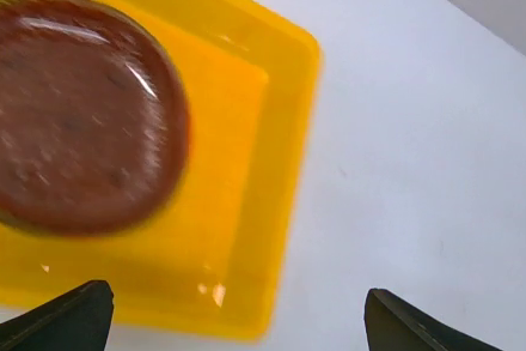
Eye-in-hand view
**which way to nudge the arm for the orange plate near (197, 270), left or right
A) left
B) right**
A) left

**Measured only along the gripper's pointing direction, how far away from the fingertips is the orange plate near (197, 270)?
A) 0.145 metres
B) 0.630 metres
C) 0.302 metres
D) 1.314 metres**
A) 0.145 metres

